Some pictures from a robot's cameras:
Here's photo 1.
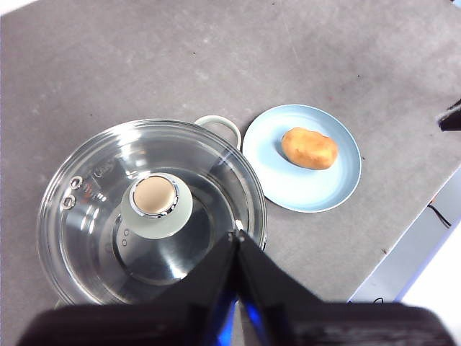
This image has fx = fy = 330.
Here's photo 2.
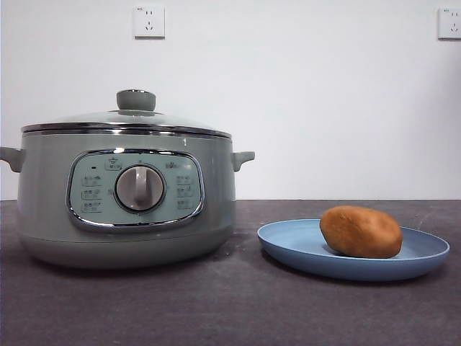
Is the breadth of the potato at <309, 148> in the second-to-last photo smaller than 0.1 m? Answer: Yep.
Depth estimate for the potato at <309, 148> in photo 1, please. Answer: Somewhere near 0.512 m.
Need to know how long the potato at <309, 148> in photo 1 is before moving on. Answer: About 0.090 m, I think.
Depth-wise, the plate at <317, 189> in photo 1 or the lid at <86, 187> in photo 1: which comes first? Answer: The lid is closer to the camera.
